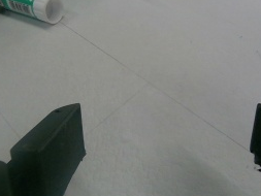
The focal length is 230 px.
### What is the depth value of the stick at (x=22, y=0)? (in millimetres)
220 millimetres.

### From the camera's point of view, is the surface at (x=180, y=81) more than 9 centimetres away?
Yes.

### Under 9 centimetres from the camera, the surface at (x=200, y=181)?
No.

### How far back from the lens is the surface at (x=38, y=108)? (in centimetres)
16.7 centimetres.

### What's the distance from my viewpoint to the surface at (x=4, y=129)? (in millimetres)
159 millimetres.

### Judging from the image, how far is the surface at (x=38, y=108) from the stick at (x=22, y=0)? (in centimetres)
11.8 centimetres.

